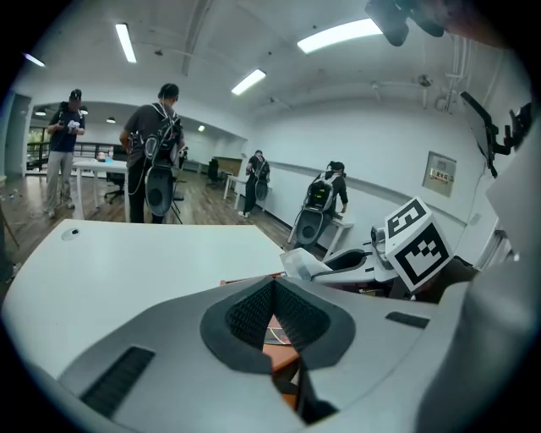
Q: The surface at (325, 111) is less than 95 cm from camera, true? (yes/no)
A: no
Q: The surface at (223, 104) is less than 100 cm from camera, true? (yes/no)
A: no
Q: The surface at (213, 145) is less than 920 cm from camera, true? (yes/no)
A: yes
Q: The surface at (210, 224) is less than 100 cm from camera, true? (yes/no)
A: no
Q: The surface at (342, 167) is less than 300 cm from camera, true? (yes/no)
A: yes
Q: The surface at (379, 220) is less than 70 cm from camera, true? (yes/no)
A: no
